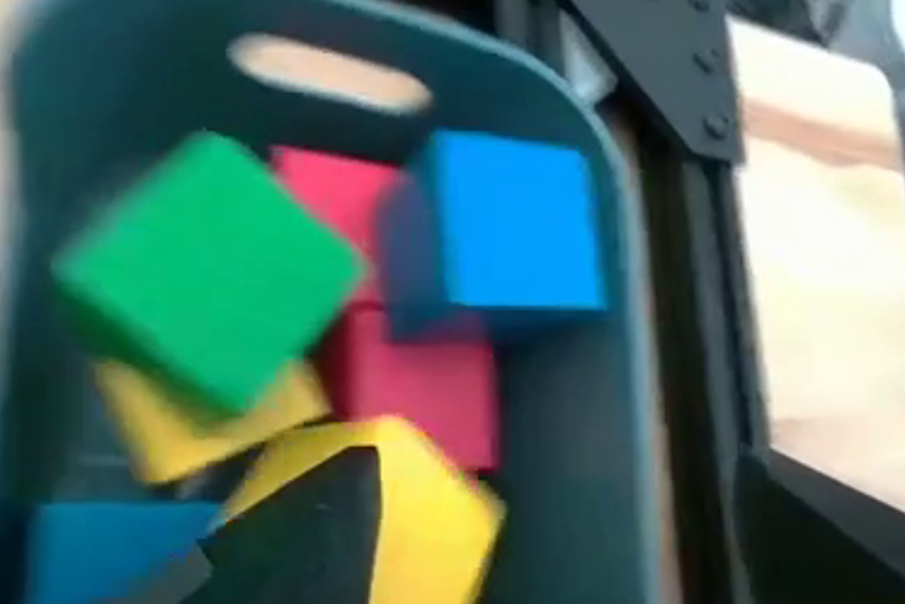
Which horizontal and vertical shift centers the end effector on the cube at (205,275)? No need to be exact.
=> Left by 5 cm, up by 3 cm
Which horizontal and vertical shift centers the end effector on the teal bin at (124,78)? No need to be exact.
=> Left by 7 cm, up by 5 cm
Which horizontal and vertical shift centers the end effector on the blue block at (486,224)? No need to be exact.
=> Left by 1 cm, up by 3 cm
How far in front of the end effector tip, along its axis, is the teal bin at (124,78)? No need to be exact.
=> 4 cm
